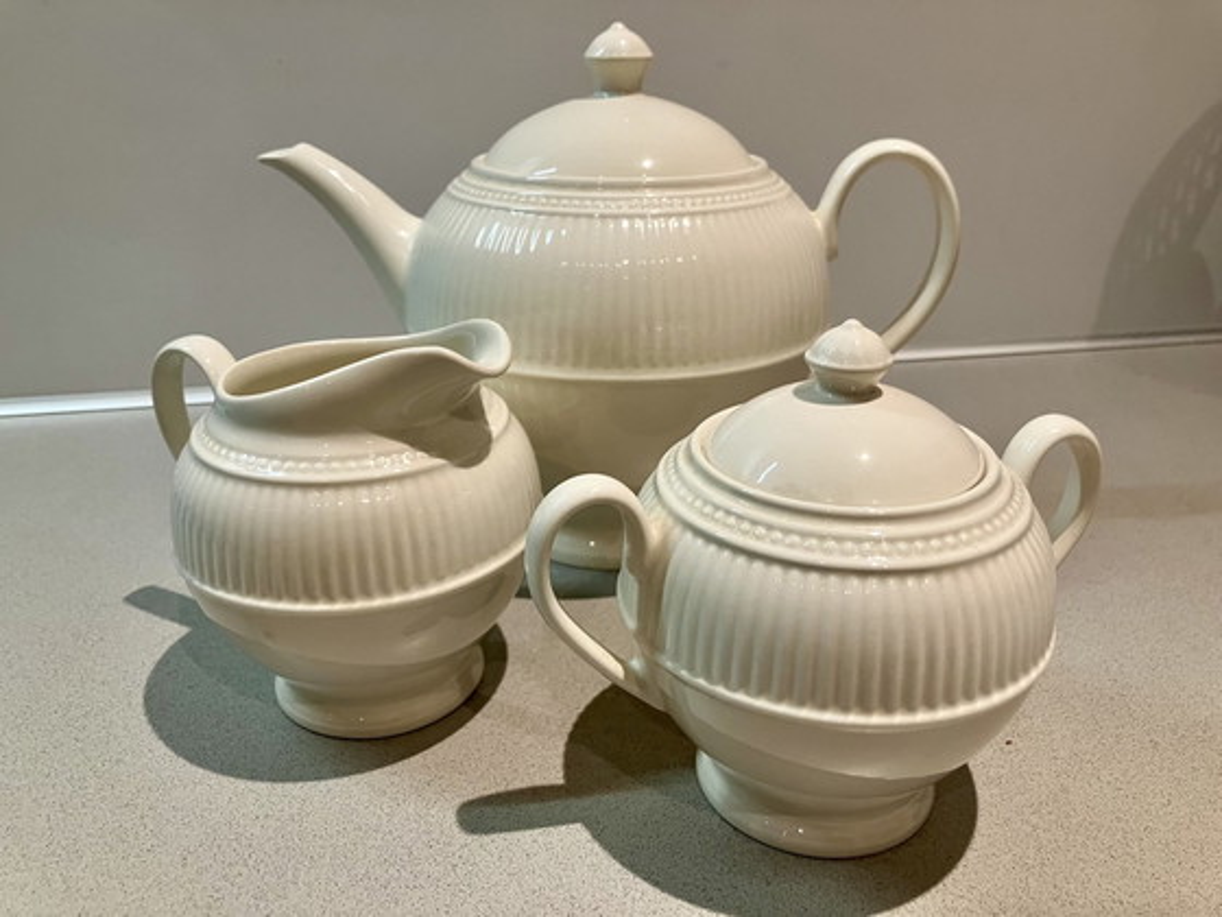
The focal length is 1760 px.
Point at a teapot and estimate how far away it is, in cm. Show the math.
Pixel: (620, 267)
Opposite edges: (267, 162), (948, 280)
Size in pixels = √((948 − 267)² + (280 − 162)²) = 691 px
True size ≈ 22.7 cm
Distance from the camera = focal length × true size ÷ size in pixels = 1760 × 22.7 ÷ 691 = 57.8 cm
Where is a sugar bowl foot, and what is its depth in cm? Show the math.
Pixel: (812, 815)
Opposite edges: (705, 795), (915, 830)
Size in pixels = √((915 − 705)² + (830 − 795)²) = 213 px
True size ≈ 5.9 cm
Distance from the camera = focal length × true size ÷ size in pixels = 1760 × 5.9 ÷ 213 = 48.8 cm
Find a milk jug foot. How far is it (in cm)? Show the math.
Pixel: (385, 699)
Opposite edges: (286, 715), (478, 682)
Size in pixels = √((478 − 286)² + (715 − 682)²) = 195 px
True size ≈ 5.9 cm
Distance from the camera = focal length × true size ÷ size in pixels = 1760 × 5.9 ÷ 195 = 53.3 cm
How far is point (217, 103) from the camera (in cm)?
74.2
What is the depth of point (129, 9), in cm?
71.8
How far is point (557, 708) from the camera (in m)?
0.55
